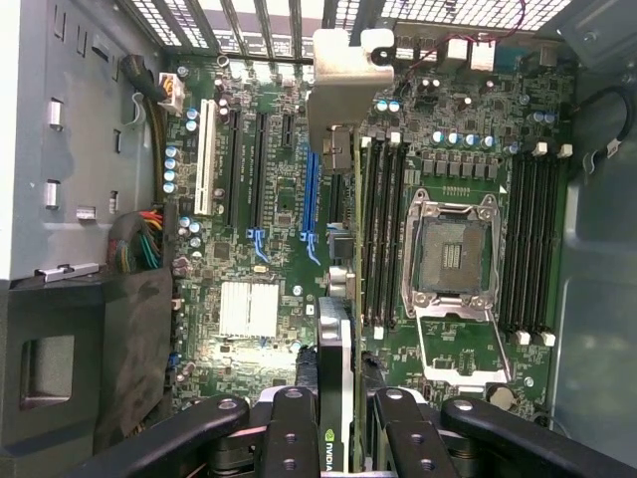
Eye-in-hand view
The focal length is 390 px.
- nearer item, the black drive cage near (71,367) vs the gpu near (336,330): gpu
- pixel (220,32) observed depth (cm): 26.8
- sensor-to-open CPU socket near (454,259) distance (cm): 31.3
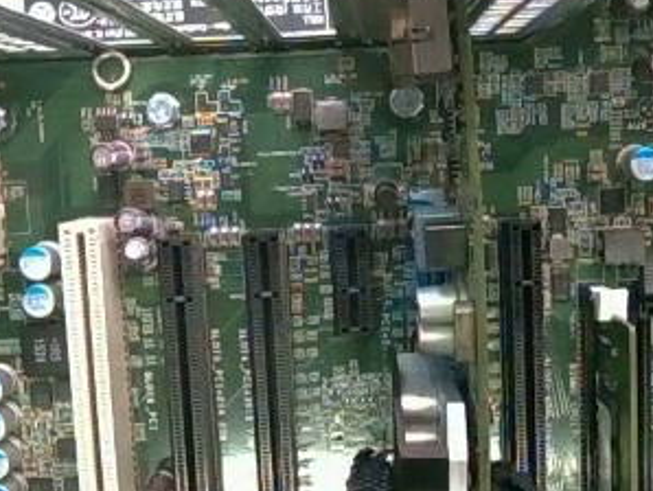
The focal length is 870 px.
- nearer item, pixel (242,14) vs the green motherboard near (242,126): pixel (242,14)
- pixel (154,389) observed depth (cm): 21.7
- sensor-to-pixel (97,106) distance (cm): 21.0
